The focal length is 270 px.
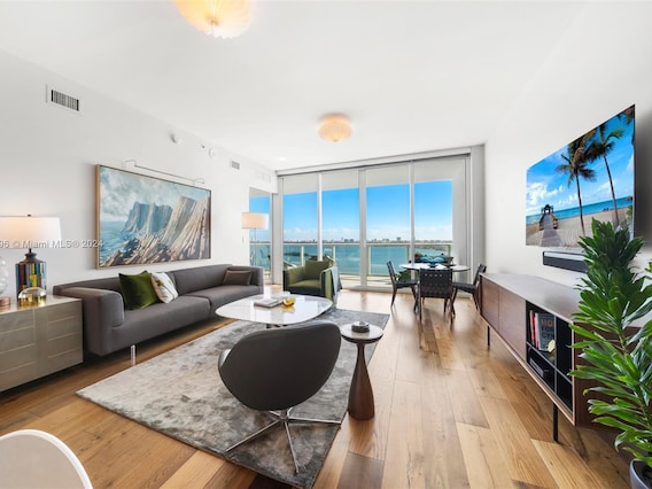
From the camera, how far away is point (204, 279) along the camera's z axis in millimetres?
4135

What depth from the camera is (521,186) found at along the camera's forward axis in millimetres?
3209

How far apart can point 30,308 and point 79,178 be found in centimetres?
155

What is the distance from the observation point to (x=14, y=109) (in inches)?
96.4

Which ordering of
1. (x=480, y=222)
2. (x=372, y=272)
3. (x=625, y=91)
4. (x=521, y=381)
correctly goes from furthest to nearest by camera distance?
1. (x=372, y=272)
2. (x=480, y=222)
3. (x=521, y=381)
4. (x=625, y=91)

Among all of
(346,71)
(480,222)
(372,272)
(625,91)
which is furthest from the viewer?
(372,272)

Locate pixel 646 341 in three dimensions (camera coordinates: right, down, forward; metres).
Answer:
(1.12, 0.34, 0.94)

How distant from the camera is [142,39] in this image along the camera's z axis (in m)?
2.26

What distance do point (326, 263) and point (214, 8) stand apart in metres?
3.51

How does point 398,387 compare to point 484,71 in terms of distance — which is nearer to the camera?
point 398,387

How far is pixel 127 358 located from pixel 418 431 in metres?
2.71

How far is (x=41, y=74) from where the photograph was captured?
2.62 metres

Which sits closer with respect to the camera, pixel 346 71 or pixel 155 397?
pixel 155 397

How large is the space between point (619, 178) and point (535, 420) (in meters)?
1.60

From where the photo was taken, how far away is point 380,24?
215cm

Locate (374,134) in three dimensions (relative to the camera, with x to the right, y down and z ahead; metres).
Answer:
(0.80, -1.81, 4.39)

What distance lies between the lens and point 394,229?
5815 millimetres

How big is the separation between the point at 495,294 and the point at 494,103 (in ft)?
8.28

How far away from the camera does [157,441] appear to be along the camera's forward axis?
1.56m

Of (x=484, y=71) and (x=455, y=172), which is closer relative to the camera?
(x=484, y=71)

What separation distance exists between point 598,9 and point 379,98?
186 cm

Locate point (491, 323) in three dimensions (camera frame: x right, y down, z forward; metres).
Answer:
(1.63, 0.77, 2.64)

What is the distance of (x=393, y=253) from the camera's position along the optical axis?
19.4 ft
